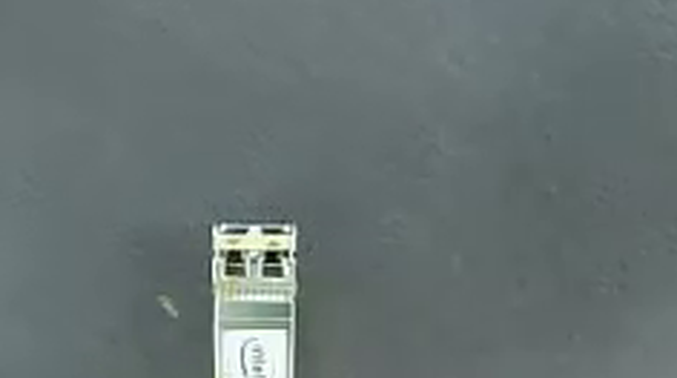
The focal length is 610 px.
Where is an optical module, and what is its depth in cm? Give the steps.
Position in the image: (253, 339)
Endpoints: (216, 373), (294, 373)
Size in the image = 294 - 216 = 78 px
Actual size ~ 1.4 cm
Depth = focal length * actual size / size in the image = 610 * 1.4 / 78 = 10.9 cm
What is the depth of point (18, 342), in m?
0.120
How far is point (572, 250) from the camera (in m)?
0.107
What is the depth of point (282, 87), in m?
0.116
